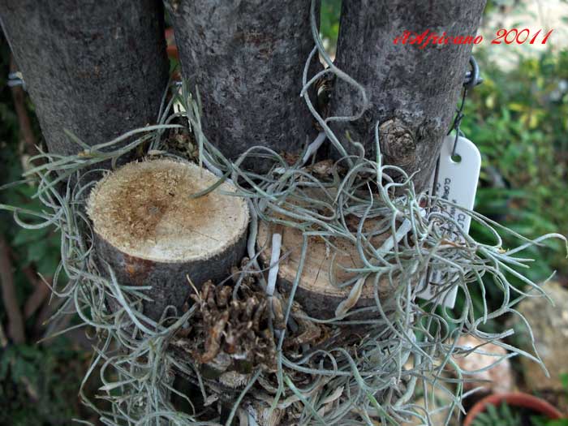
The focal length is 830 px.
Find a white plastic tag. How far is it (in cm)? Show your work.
Position in the image: (457, 194)
Endpoints: (439, 303), (463, 137)
Span in the image = sqrt((463 - 439)^2 + (303 - 137)^2) = 168 px
Real span ≈ 8.1 cm
Distance = focal length * real span / span in the image = 830 * 8.1 / 168 = 40.0 cm
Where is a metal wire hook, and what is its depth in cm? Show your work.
Position in the image: (467, 86)
Endpoints: (452, 156), (475, 58)
Span in the image = sqrt((475 - 452)^2 + (156 - 58)^2) = 101 px
Real span ≈ 4.6 cm
Distance = focal length * real span / span in the image = 830 * 4.6 / 101 = 37.8 cm
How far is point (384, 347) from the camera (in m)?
0.38
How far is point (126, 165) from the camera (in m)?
0.37
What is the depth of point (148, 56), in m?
0.35
